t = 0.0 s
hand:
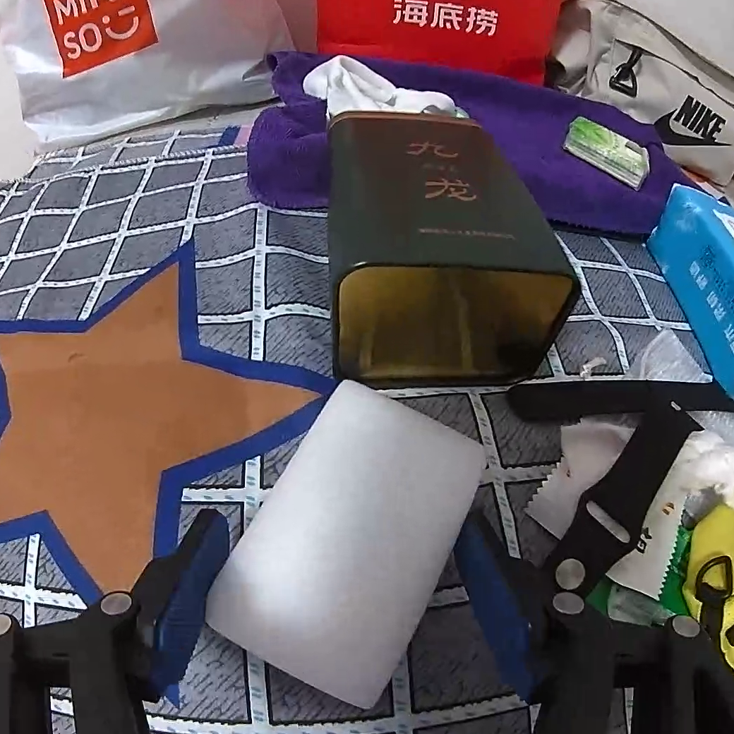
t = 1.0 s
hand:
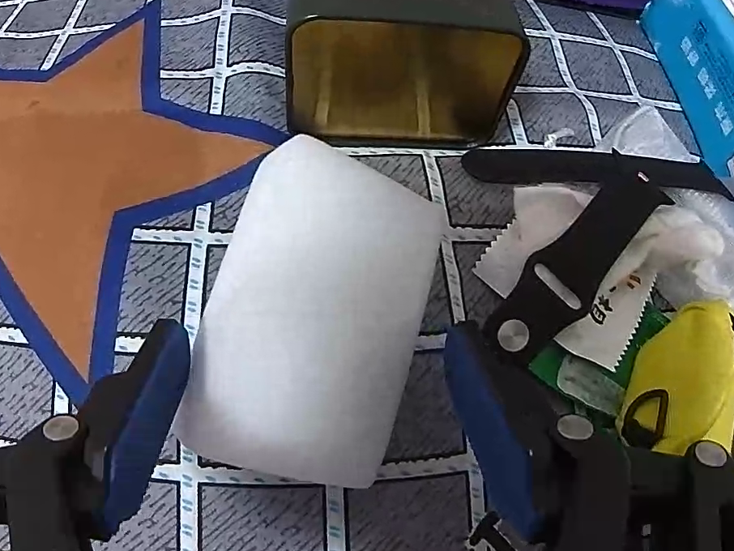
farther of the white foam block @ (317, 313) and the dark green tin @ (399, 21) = The dark green tin
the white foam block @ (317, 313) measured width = 1.9 inches
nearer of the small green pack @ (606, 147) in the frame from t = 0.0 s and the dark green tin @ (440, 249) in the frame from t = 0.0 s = The dark green tin
